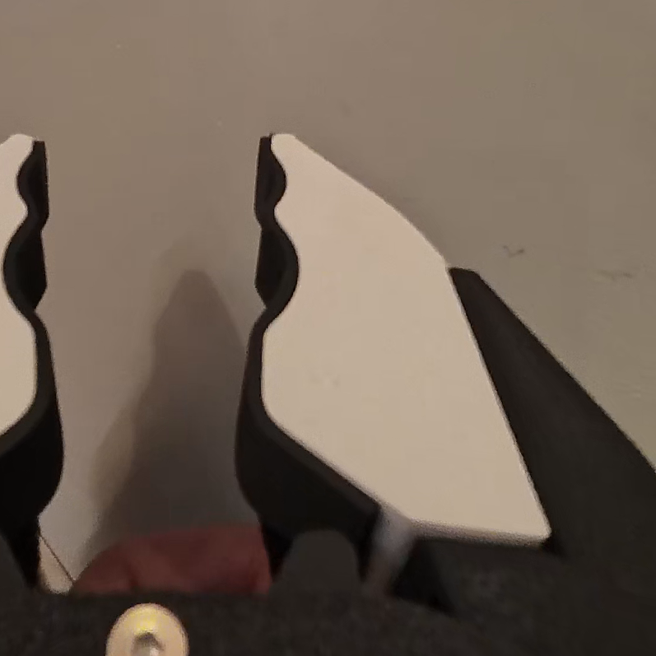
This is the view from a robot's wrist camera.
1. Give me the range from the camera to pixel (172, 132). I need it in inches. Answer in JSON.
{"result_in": 7.8}
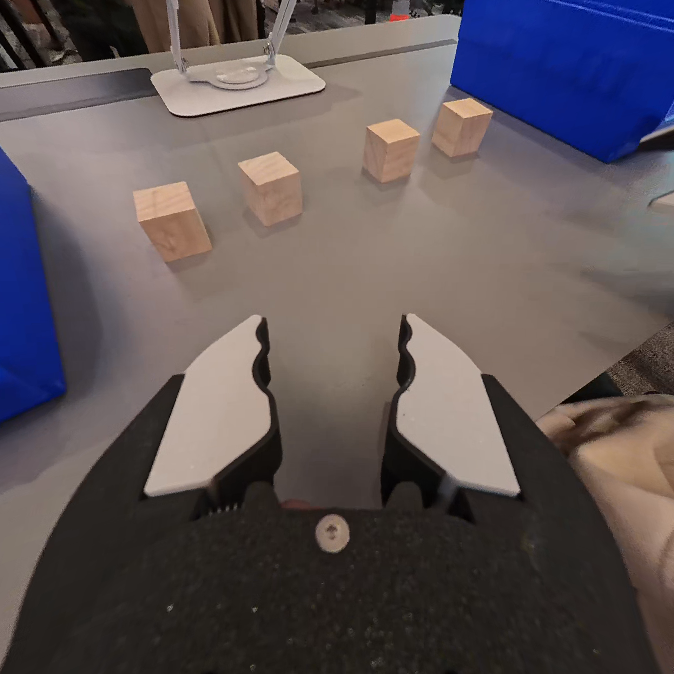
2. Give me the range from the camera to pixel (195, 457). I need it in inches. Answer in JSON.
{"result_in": 2.6}
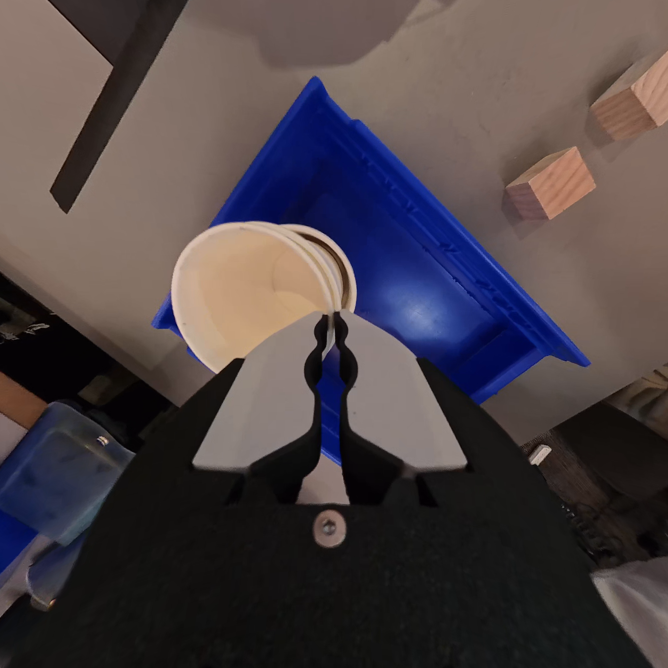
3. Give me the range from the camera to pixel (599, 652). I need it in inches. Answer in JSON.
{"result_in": 1.5}
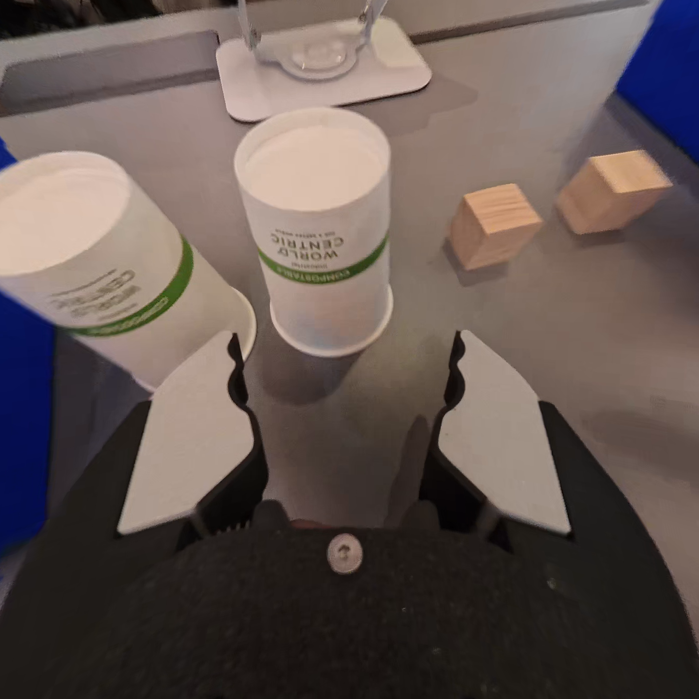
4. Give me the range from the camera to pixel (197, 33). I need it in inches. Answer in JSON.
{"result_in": 14.9}
